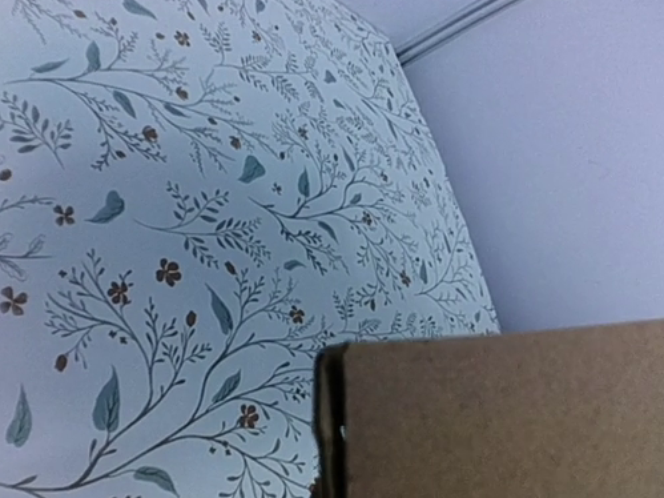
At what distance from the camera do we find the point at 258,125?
36.6 centimetres

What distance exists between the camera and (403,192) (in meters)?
0.55

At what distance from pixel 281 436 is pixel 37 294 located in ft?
0.54

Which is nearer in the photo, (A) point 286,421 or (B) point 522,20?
(A) point 286,421

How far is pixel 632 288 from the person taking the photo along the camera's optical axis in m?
0.58

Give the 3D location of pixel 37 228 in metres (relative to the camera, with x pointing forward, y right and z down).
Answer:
(0.194, -0.146, -0.011)

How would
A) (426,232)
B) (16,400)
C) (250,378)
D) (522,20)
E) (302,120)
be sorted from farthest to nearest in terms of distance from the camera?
(522,20), (426,232), (302,120), (250,378), (16,400)

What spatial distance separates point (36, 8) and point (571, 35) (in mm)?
756

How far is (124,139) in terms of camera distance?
0.26 m

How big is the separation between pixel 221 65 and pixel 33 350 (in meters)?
0.28

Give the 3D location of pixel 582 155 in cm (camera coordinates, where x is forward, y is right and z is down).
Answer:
(63.5, 39.5, -15.1)

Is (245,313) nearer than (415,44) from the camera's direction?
Yes

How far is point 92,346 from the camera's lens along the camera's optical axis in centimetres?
19.6

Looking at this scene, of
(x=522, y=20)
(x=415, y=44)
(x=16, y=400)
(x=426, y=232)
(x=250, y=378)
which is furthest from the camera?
(x=415, y=44)

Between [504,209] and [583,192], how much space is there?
13.5cm

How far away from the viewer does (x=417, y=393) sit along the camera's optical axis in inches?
2.07

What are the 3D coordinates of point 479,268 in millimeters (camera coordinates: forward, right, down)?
(730, 246, 32)

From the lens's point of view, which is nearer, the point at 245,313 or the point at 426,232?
the point at 245,313

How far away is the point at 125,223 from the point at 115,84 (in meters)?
0.10

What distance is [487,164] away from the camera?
731 millimetres

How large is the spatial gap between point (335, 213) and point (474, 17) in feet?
1.85

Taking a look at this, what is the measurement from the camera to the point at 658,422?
0.05 meters

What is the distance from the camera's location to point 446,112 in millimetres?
780
